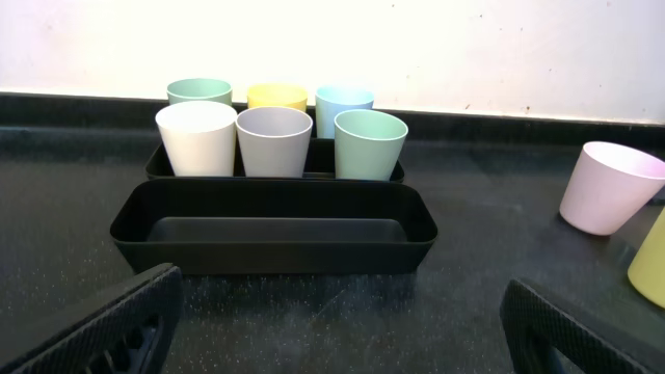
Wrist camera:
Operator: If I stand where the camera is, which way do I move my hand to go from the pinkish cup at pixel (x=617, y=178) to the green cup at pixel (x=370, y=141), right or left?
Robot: left
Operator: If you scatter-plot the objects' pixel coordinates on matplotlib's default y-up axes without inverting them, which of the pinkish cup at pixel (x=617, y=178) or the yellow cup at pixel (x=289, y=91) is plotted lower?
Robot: the yellow cup
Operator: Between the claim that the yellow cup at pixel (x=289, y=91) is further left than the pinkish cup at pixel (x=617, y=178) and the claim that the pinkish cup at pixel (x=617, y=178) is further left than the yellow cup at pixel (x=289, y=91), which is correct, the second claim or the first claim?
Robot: the first claim
